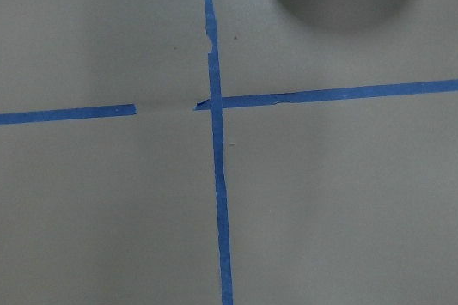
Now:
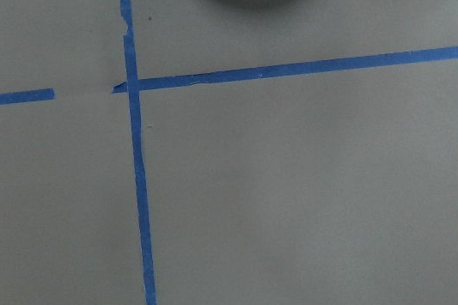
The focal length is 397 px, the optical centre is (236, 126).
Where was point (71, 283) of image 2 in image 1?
[146, 303]
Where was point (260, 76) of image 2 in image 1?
[344, 96]
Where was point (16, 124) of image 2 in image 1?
[96, 138]
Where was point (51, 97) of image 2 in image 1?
[133, 112]
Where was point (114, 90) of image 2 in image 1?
[197, 107]
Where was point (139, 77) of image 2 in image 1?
[223, 95]
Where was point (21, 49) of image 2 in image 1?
[104, 64]
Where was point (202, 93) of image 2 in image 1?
[285, 112]
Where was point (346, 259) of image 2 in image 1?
[430, 284]
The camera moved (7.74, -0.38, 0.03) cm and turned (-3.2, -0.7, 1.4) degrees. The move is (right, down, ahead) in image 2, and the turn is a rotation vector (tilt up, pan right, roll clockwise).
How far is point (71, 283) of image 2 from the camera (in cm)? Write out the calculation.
Same point in image 1: (146, 303)
Lens distortion: small
Corrected for the turn = (146, 303) rotated by (3.2, 0.7, -1.4) degrees = (157, 279)
Parallax in x = 157 - 71 = 86 px
Pixels from centre = 157 - 236 = -79 px
Depth = (focal length · move right - pixels from centre · move ahead) / parallax = (397 · 7.74 - (-79) · 0.03) / 86 = (3072.78 - (-2.37)) / 86 = 3075.15 / 86 = 35.8 cm
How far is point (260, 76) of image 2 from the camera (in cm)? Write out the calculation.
Same point in image 1: (344, 96)
Lens distortion: small
Corrected for the turn = (344, 96) rotated by (3.2, 0.7, -1.4) degrees = (349, 71)
Parallax in x = 349 - 260 = 89 px
Pixels from centre = 349 - 236 = 113 px
Depth = (focal length · move right - pixels from centre · move ahead) / parallax = (397 · 7.74 - 113 · 0.03) / 89 = (3072.78 - 3.39) / 89 = 3069.39 / 89 = 34.5 cm
